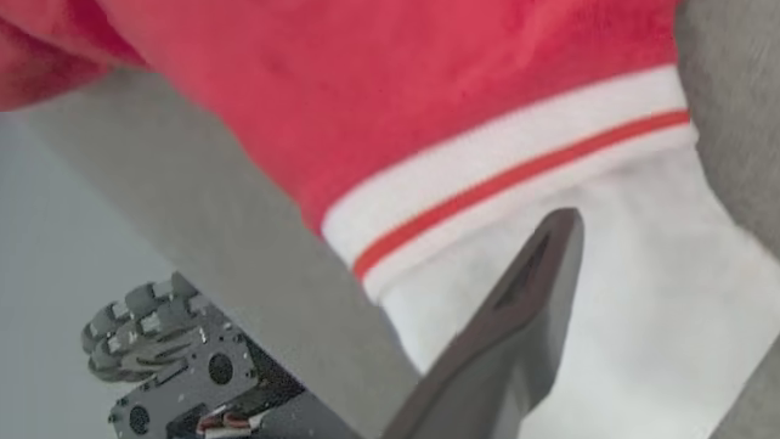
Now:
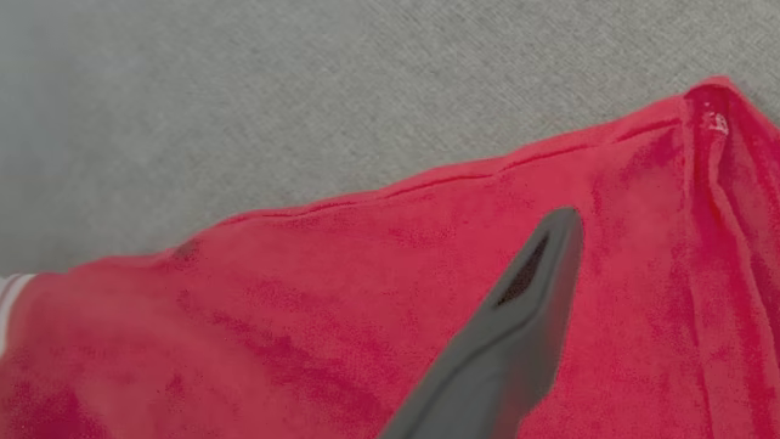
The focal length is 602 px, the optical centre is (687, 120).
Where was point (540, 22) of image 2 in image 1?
out of view
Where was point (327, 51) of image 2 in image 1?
out of view
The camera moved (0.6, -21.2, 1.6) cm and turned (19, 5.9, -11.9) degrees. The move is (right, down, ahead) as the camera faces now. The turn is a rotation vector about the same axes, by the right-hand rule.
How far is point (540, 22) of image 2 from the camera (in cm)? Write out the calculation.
Match in image 1: out of view, so can't triangulate
Depth ≈ 25.9 cm
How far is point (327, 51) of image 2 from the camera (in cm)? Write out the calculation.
Match in image 1: out of view, so can't triangulate
Depth ≈ 26.2 cm
